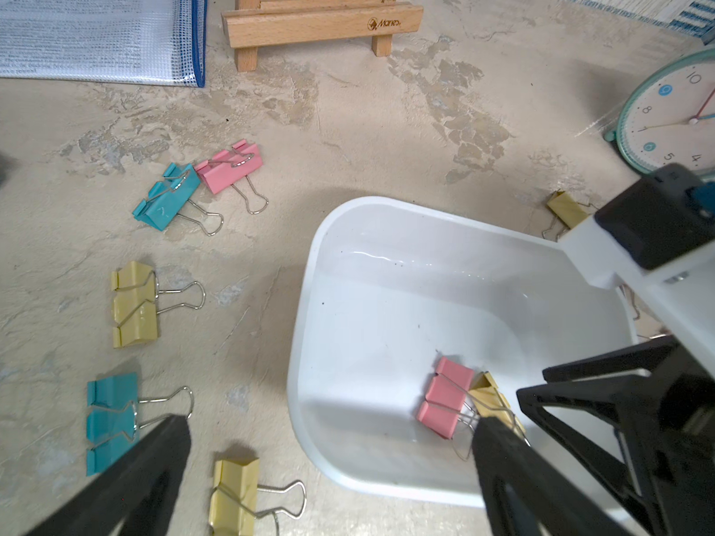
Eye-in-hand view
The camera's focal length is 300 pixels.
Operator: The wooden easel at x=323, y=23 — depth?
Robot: 24.7 centimeters
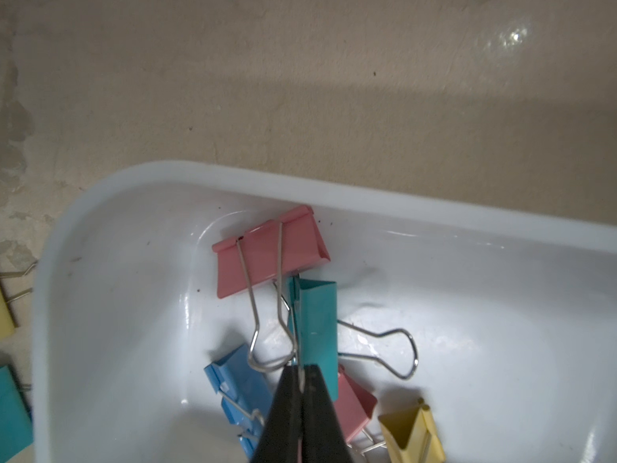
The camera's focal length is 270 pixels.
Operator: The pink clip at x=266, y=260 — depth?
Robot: 11.5 centimeters
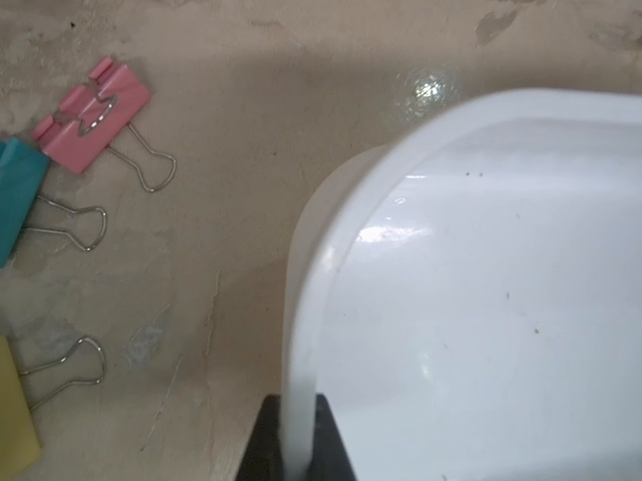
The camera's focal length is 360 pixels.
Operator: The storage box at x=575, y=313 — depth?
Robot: 16.8 centimeters
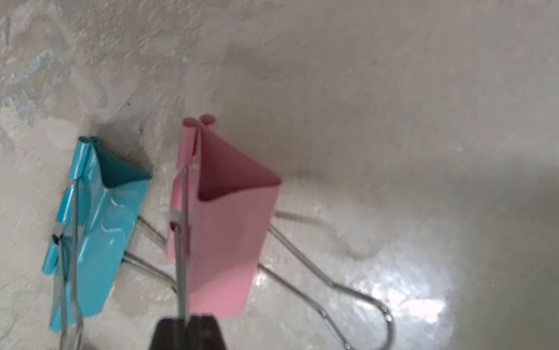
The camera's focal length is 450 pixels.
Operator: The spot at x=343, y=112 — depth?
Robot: 11.2 centimeters
